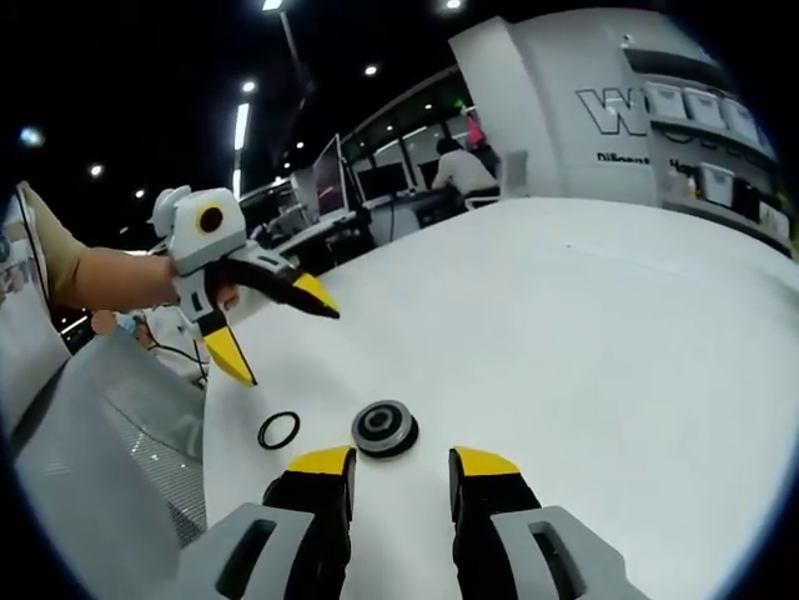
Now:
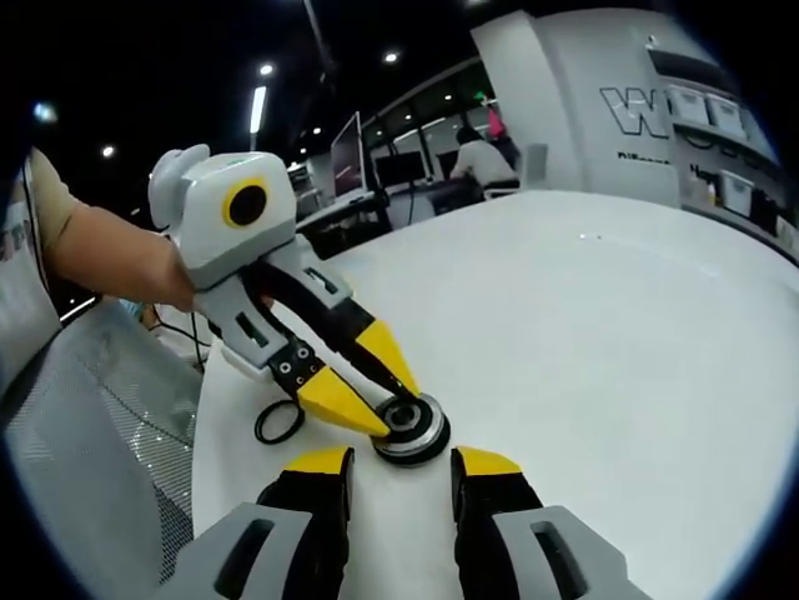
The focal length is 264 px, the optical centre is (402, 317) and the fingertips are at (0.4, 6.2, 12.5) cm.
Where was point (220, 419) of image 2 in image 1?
[225, 429]
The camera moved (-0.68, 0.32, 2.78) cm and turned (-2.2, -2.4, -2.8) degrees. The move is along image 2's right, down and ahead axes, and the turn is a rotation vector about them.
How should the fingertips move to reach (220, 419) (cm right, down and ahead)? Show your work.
In image 1: (225, 429)
Lens distortion: too large to triangulate
Depth: about 19.1 cm
Right of the camera: about -17.1 cm
Down from the camera: about 9.5 cm
Offset = (right, down, depth) - fingertips = (-17.1, 9.5, 19.1) - (0.4, 6.2, 12.5) = (-17.5, 3.3, 6.6) cm
Is that point where the fingertips would close? no
